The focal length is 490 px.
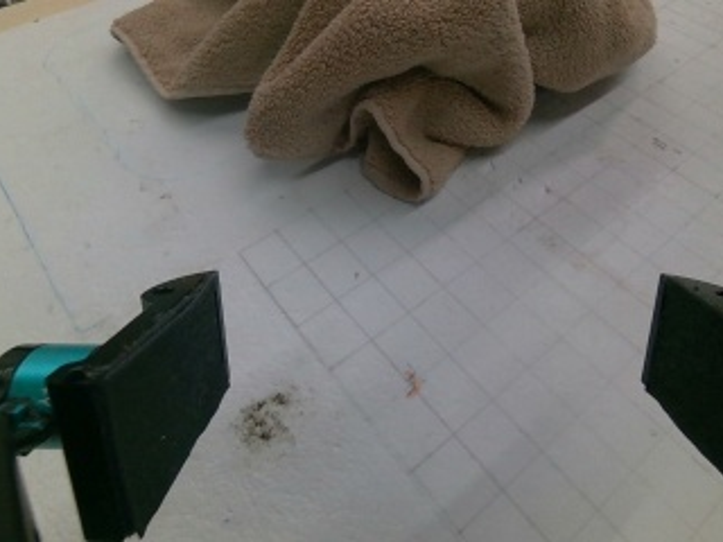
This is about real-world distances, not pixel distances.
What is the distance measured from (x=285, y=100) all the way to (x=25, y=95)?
0.626 ft

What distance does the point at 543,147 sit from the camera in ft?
0.828

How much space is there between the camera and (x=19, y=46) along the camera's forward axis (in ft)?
1.074

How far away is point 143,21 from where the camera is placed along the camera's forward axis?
30.3 cm

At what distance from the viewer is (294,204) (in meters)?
0.237

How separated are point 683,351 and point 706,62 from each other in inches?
11.59

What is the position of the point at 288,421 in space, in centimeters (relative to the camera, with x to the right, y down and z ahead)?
(-2.6, 5.4, 17.8)

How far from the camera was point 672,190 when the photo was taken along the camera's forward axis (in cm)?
23.3

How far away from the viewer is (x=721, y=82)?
27.9 centimetres

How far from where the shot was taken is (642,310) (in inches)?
7.73

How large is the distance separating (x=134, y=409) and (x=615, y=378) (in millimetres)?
171

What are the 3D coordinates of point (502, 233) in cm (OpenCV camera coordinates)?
(6.5, -1.7, 22.2)

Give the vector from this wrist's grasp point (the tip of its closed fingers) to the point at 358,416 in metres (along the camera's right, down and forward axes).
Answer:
(-0.016, 0.045, 0.065)

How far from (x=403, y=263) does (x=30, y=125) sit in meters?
0.225

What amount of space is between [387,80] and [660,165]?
14.8 centimetres

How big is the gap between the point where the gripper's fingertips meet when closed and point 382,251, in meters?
0.108

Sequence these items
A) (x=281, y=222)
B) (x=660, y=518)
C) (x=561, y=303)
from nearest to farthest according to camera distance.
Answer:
(x=660, y=518)
(x=561, y=303)
(x=281, y=222)

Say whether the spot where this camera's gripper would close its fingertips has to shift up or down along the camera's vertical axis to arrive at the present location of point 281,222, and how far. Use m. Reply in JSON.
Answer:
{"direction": "up", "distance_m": 0.030}

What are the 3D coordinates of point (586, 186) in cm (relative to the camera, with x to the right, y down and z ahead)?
(11.1, -4.2, 23.6)

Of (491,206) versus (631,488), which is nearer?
(631,488)

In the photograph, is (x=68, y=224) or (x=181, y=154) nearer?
(x=68, y=224)

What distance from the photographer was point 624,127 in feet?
0.853

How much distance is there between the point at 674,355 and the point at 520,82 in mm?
155

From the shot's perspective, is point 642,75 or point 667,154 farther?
point 642,75

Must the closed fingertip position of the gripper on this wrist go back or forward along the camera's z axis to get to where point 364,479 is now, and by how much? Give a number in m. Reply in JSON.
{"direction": "forward", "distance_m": 0.052}

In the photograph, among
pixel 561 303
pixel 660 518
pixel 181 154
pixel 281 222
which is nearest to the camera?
pixel 660 518

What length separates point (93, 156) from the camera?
26.3 cm
